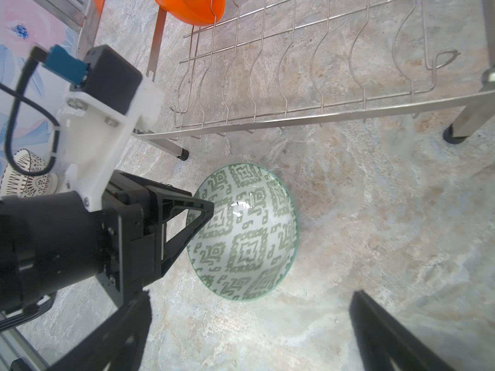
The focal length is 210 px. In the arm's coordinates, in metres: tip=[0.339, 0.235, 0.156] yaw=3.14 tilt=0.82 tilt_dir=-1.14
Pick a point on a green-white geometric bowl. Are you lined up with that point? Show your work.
Green-white geometric bowl: pixel (242, 249)
Spot straight below the gripper: (305, 268)
Offset right in the image ≈ -0.057 m
Offset up in the image ≈ 0.018 m
Image right, in the arm's axes = (cos(yaw), sin(yaw)) = (cos(3.14), sin(3.14)) = (-1.000, 0.002)
Image up, in the arm's axes = (-sin(yaw), cos(yaw)) = (-0.002, -1.000)
Move = offset right × image right + offset up × image up = -0.057 × (-1.000, 0.002) + 0.018 × (-0.002, -1.000) = (0.057, -0.018) m
New position = tip + move = (0.339, 0.235) + (0.057, -0.018) = (0.396, 0.217) m
Distance to move = √(0.057² + (-0.018)²) = 0.060 m
Lined up (within 0.02 m)? 0.060 ≥ 0.02, so no
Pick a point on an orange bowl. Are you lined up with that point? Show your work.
Orange bowl: pixel (188, 7)
Spot straight below the gripper: (305, 268)
Offset right in the image ≈ -0.093 m
Offset up in the image ≈ 0.268 m
Image right, in the arm's axes = (cos(yaw), sin(yaw)) = (cos(3.14), sin(3.14)) = (-1.000, 0.002)
Image up, in the arm's axes = (-sin(yaw), cos(yaw)) = (-0.002, -1.000)
Move = offset right × image right + offset up × image up = -0.093 × (-1.000, 0.002) + 0.268 × (-0.002, -1.000) = (0.092, -0.268) m
New position = tip + move = (0.339, 0.235) + (0.092, -0.268) = (0.431, -0.033) m
Distance to move = √(0.092² + (-0.268)²) = 0.283 m
Lined up (within 0.02 m)? 0.283 ≥ 0.02, so no
